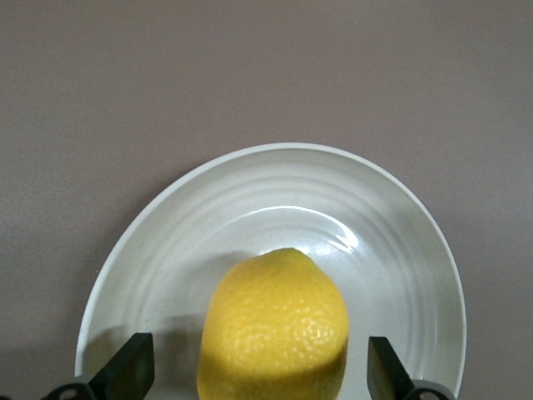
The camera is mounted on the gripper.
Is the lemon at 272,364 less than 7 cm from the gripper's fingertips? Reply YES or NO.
YES
